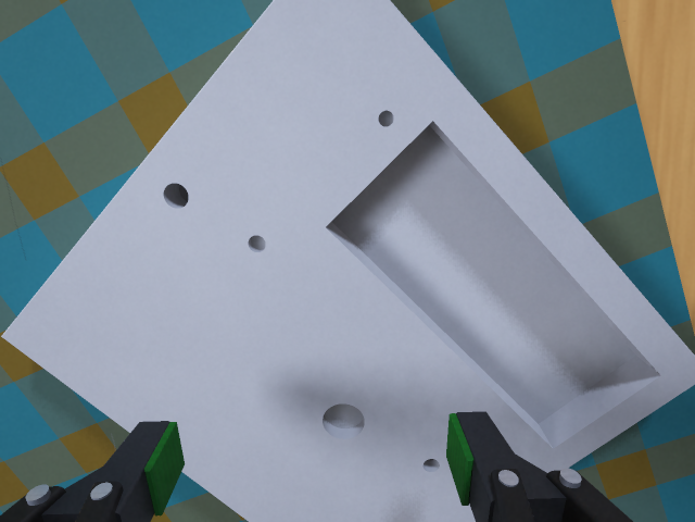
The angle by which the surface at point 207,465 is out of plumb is 90 degrees.
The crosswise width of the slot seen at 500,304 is 2 in.
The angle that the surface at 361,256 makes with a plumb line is 4 degrees.
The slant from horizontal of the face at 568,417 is 90 degrees.
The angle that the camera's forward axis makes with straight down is 18 degrees.
